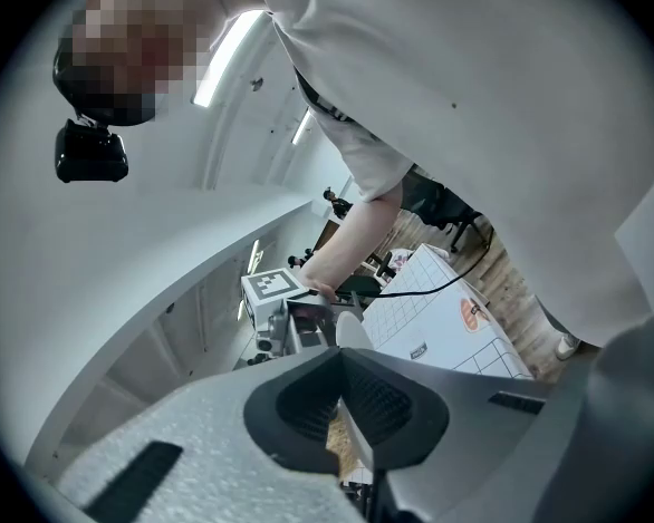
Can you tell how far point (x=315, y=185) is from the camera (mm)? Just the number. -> 4740
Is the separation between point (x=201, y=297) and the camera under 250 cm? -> no
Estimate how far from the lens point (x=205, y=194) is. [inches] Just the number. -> 93.8
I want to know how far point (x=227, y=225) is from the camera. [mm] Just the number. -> 2064
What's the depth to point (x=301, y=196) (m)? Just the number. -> 4.799
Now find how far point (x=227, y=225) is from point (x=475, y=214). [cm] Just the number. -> 287.9
